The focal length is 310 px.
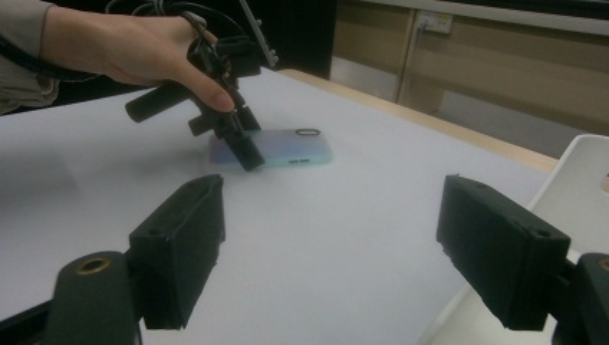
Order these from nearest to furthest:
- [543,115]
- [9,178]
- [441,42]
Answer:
[9,178] → [543,115] → [441,42]

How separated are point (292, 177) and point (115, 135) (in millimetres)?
249

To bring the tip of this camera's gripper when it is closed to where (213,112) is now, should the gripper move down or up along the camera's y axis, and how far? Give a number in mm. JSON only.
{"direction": "up", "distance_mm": 64}

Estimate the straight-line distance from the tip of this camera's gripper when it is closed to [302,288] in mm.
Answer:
136

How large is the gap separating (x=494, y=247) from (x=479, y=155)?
0.370 m

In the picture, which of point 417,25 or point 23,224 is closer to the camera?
point 23,224

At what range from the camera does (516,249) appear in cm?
6.9

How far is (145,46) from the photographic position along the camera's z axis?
269mm

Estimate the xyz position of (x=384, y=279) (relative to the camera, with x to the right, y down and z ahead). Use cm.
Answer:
(5.9, 8.0, 23.3)

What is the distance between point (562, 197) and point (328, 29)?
1.387 metres

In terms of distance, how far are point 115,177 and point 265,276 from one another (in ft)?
0.694

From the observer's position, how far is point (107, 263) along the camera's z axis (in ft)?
0.198

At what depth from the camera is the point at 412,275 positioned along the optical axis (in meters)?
0.236

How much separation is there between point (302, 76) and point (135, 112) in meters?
0.437

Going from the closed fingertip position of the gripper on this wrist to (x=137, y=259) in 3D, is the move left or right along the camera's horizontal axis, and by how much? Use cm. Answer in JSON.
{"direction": "left", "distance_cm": 4.3}

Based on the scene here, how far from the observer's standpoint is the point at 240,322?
201 mm

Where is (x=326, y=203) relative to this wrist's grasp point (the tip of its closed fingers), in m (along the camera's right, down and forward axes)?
(0.013, 0.024, 0.196)

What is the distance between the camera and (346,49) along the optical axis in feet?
6.479

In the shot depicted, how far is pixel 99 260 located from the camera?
6.1 centimetres

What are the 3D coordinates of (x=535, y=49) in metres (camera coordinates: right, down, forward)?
(0.984, -0.526, 1.322)

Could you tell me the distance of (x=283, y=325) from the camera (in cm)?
20.0

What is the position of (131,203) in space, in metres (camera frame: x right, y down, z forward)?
(-0.166, 0.029, 0.297)

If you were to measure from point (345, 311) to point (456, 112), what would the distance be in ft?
7.549

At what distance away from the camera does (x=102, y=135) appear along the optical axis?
1.332 ft

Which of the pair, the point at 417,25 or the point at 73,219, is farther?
the point at 417,25

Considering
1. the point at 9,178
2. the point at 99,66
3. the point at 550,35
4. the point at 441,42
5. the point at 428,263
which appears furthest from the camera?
the point at 441,42
